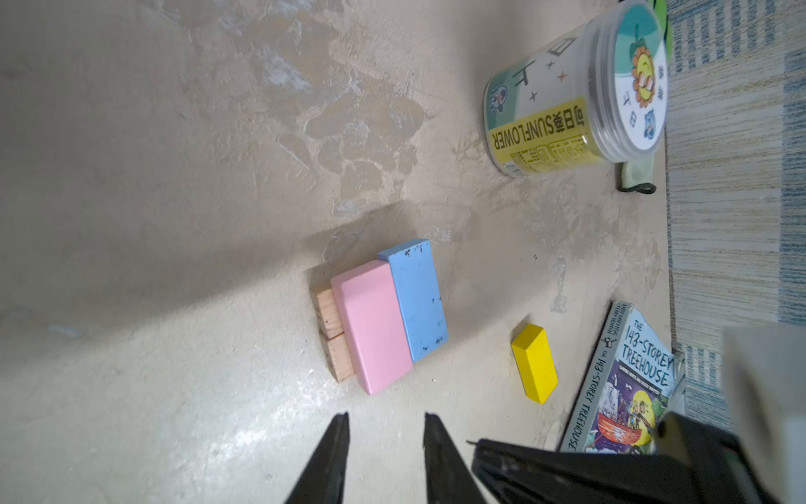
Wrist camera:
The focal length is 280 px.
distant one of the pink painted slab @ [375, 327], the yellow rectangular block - the yellow rectangular block
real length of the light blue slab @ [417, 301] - 6.3 cm
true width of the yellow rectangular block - 3.4 cm
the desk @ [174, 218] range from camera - 12.6 cm
